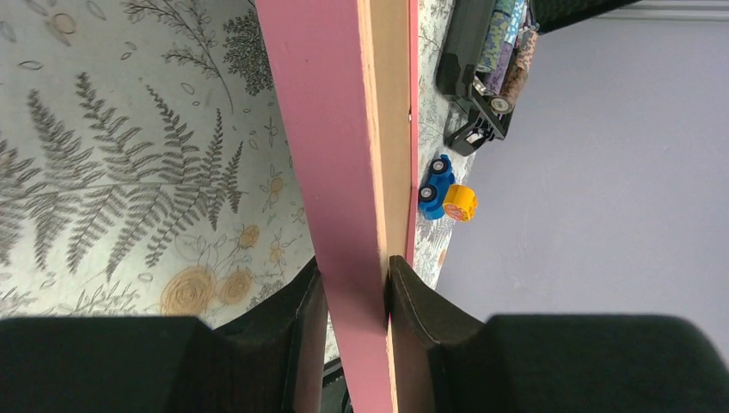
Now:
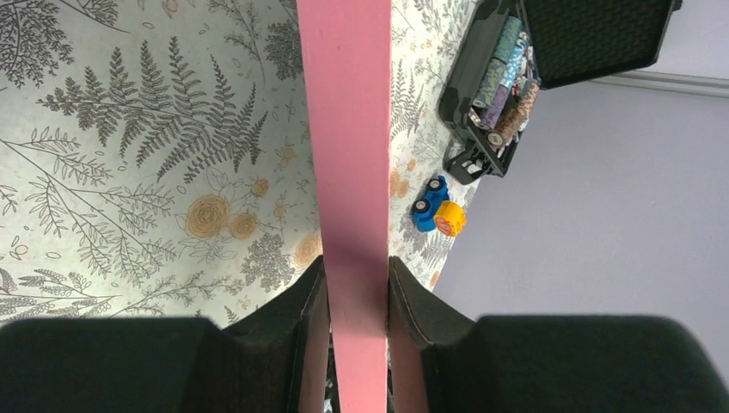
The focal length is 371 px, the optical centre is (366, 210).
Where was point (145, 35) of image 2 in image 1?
[31, 82]
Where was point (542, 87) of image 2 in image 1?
[539, 32]
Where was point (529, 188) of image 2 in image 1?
[530, 146]
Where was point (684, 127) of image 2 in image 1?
[696, 60]
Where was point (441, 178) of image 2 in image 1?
[444, 157]
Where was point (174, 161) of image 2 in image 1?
[127, 246]
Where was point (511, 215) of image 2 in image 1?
[514, 178]
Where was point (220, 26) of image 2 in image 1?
[152, 40]
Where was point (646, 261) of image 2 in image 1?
[662, 211]
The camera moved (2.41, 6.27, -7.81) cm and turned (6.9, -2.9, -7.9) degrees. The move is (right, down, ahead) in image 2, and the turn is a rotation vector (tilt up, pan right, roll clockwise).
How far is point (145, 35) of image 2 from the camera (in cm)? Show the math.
Same point in image 1: (31, 82)
Lens distortion: small
Corrected for the turn = (31, 82) rotated by (-6.9, 2.9, 7.9) degrees = (91, 95)
Shift in y = 95 − 35 = 60 px
Pixels from centre = 95 − 210 = -115 px
Depth = (focal length × move down − pixels from centre × move ahead) ÷ shift = (371 × 6.27 − (-115) × (-7.81)) ÷ 60 = (2326.17 − 898.15) ÷ 60 = 1428.02 ÷ 60 = 23.8 cm
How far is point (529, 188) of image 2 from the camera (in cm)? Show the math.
Same point in image 1: (530, 146)
Lens distortion: small
Corrected for the turn = (530, 146) rotated by (-6.9, 2.9, 7.9) degrees = (556, 215)
Shift in x = 556 − 529 = 27 px
Pixels from centre = 556 − 366 = 190 px
Depth = (focal length × move right − pixels from centre × move ahead) ÷ shift = (371 × 2.41 − 190 × (-7.81)) ÷ 27 = (894.11 − (-1483.9)) ÷ 27 = 2378.01 ÷ 27 = 88.1 cm
